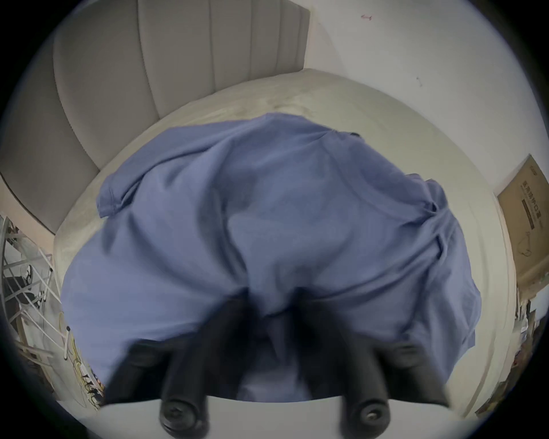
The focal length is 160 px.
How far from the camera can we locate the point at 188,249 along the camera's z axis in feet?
0.417

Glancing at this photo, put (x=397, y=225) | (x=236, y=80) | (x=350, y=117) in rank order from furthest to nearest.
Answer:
1. (x=236, y=80)
2. (x=350, y=117)
3. (x=397, y=225)

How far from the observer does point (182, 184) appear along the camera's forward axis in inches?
6.02

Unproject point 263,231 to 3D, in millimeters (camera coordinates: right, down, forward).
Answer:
(-10, 10, 147)

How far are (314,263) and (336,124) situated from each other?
233mm

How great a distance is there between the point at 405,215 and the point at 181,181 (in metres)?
0.274

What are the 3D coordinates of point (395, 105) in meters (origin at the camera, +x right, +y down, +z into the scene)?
(0.506, -0.484, 0.441)

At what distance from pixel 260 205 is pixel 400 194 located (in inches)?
7.29

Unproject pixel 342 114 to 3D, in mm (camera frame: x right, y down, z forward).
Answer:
(136, -213, 263)

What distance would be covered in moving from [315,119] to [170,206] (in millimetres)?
249

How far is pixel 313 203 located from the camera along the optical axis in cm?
16.7

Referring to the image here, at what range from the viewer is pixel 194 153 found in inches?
7.09

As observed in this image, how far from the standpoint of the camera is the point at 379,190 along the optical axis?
0.582ft

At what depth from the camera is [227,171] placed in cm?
17.5

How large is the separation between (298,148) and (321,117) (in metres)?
0.112

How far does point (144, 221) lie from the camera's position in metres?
0.139

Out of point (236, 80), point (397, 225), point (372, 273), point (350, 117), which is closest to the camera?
point (372, 273)

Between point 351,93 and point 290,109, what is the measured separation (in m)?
0.341

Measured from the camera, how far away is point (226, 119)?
0.719 ft

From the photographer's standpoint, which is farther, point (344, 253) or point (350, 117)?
point (350, 117)

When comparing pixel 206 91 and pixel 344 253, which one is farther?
pixel 206 91

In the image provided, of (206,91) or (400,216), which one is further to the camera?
(206,91)

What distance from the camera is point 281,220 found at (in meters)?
0.156
